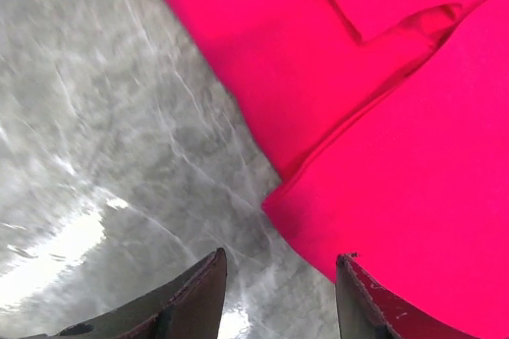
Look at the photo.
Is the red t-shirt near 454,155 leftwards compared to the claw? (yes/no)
No.
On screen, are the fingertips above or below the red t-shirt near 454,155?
Below.
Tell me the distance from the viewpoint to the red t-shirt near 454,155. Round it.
~0.22 metres.
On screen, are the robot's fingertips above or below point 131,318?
Above.
